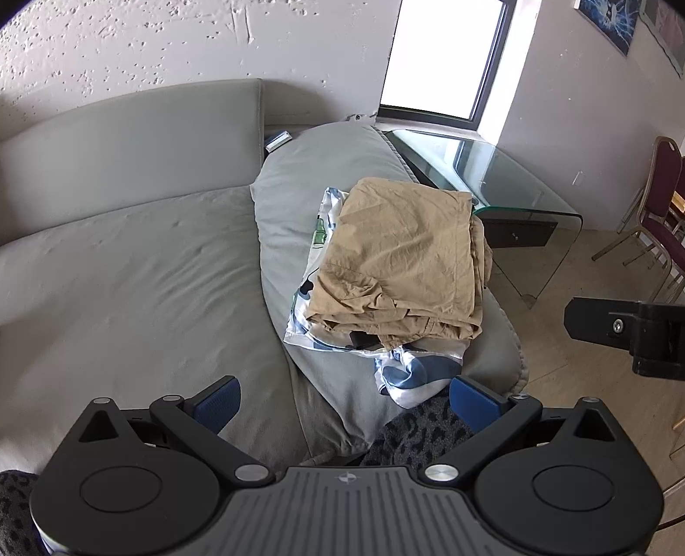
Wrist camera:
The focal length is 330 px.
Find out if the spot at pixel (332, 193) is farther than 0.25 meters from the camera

Yes

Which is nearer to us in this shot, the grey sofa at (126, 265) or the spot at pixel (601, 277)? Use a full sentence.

In this photo, of the grey sofa at (126, 265) and the spot at pixel (601, 277), the one closer to the camera is the grey sofa at (126, 265).

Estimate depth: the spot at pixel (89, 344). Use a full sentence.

The spot at pixel (89, 344) is at a depth of 0.353 meters.

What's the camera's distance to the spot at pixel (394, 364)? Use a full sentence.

The spot at pixel (394, 364) has a depth from the camera of 0.326 meters.

